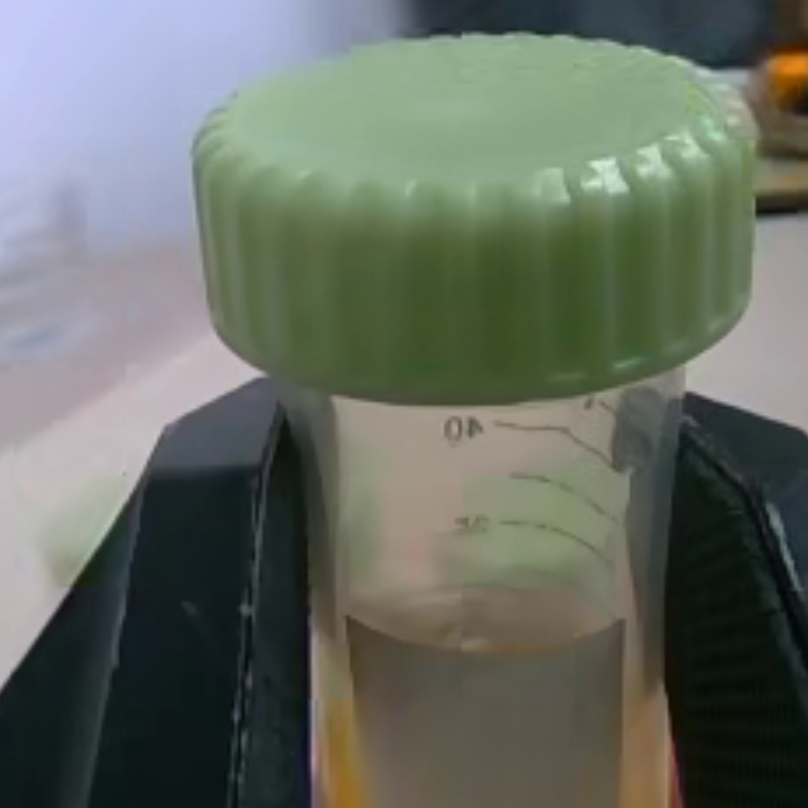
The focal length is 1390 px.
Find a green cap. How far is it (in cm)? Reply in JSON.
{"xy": [484, 218], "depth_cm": 6.9}
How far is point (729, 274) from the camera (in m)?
0.08
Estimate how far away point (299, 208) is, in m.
0.07
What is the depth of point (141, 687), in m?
0.07
